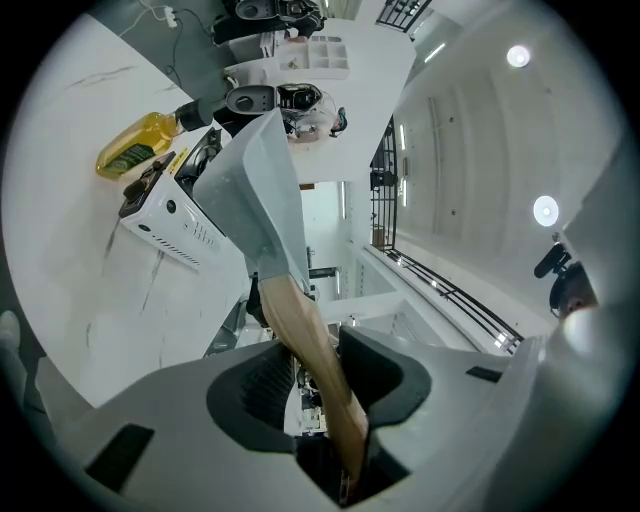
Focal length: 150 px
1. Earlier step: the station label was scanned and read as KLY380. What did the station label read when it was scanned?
It read KLY380.
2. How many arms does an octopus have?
An octopus has eight arms.
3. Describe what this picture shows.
In a fisheye view of a bright white room, a gripper holds a tool by its handle near a marbled white table with various items on it.
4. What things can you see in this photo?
There is a grey tool with a wooden handle, a bottle of yellow liquid, a white appliance, a white divided tray, white tables, black railings and ceiling lights.
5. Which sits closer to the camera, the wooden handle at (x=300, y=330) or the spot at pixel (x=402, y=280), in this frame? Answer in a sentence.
The wooden handle at (x=300, y=330) is the nearer one.
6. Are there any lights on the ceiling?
Yes, there are lit lights on the ceiling.
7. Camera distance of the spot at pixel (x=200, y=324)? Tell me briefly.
Close to 0.32 m.
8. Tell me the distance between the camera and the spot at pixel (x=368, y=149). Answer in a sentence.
It's 2.15 m away.
